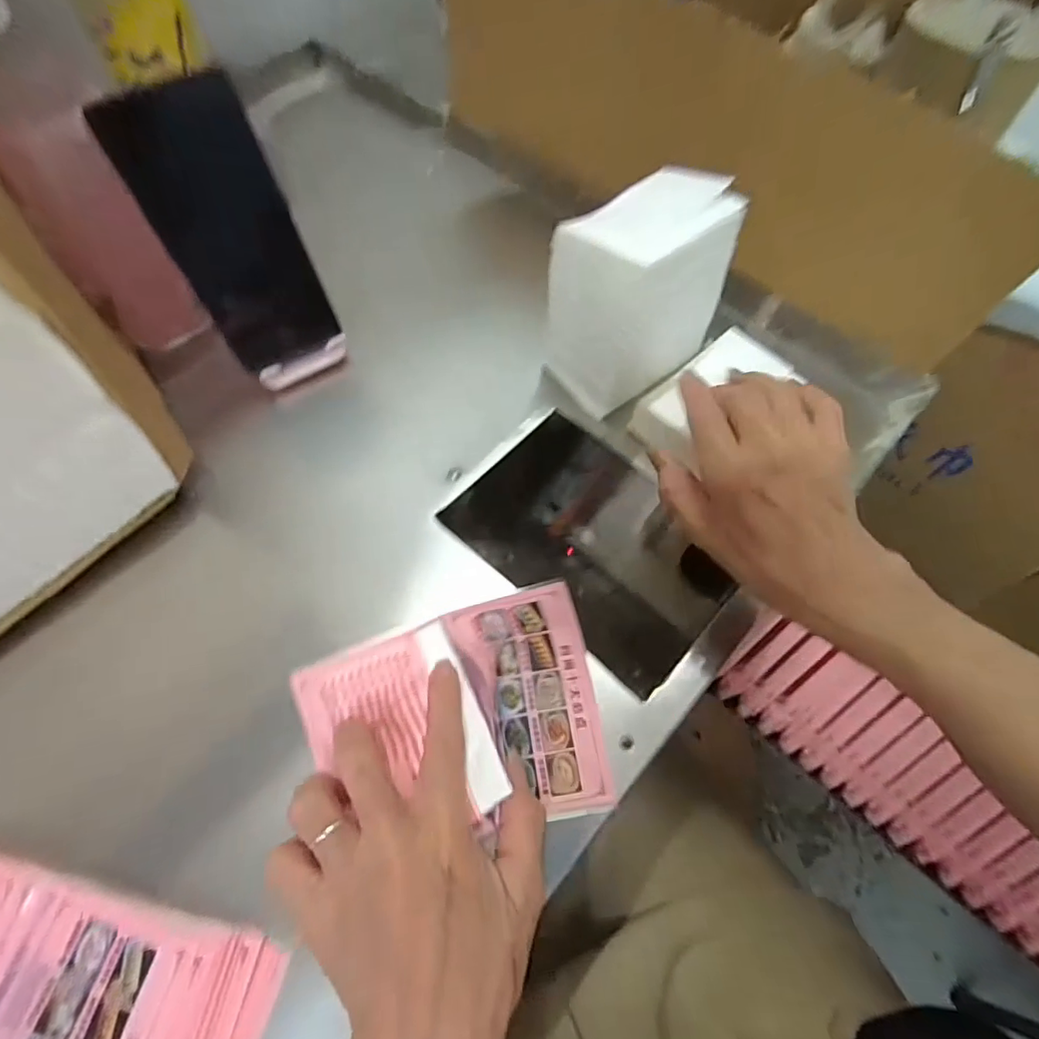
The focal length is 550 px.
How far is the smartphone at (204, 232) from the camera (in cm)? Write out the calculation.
Edges: (147, 84), (288, 365)
Actual size across the view ≈ 19.7 cm
Size in the image = √((288 - 147)² + (365 - 84)²) = 314 px
Depth = focal length · actual size / size in the image = 550 · 19.7 / 314 = 34.5 cm
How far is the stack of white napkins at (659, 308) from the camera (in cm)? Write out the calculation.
Edges: (672, 167), (595, 418)
Actual size across the view ≈ 17.6 cm
Size in the image = √((672 - 595)² + (418 - 167)²) = 263 px
Depth = focal length · actual size / size in the image = 550 · 17.6 / 263 = 36.8 cm
